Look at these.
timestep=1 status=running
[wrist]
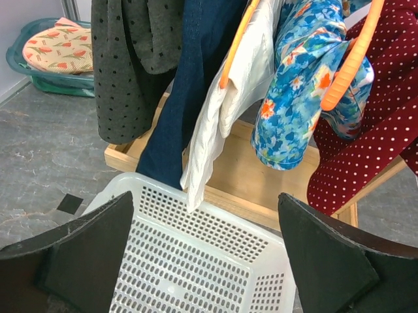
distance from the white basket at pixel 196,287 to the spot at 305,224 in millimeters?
approx. 432 mm
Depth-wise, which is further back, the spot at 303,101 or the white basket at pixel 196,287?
the white basket at pixel 196,287
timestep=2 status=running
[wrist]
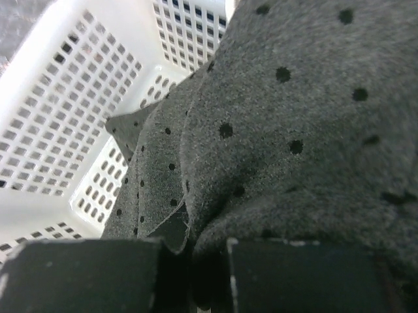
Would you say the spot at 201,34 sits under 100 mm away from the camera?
no
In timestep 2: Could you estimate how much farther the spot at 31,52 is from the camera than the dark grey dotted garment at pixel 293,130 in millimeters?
approx. 118 mm
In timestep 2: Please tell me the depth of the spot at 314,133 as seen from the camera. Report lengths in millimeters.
approx. 71 mm
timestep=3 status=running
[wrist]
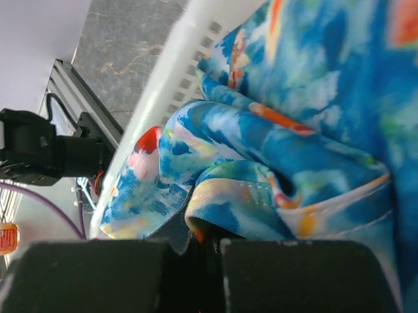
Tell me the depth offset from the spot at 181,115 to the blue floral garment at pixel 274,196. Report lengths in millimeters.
approx. -27 mm
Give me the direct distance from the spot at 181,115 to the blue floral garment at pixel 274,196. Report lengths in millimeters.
approx. 52 mm
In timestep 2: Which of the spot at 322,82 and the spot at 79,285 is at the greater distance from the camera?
the spot at 322,82
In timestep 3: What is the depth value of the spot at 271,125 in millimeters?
approx. 89 mm
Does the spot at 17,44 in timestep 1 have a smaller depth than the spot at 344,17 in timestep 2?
no
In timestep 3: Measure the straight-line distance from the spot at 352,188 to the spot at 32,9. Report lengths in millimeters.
approx. 648 mm
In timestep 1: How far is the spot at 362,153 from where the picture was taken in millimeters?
approx. 328 mm
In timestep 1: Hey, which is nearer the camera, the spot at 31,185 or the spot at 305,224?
the spot at 305,224
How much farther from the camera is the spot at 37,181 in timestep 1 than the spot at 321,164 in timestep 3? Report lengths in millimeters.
451 mm
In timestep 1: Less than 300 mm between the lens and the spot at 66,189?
no
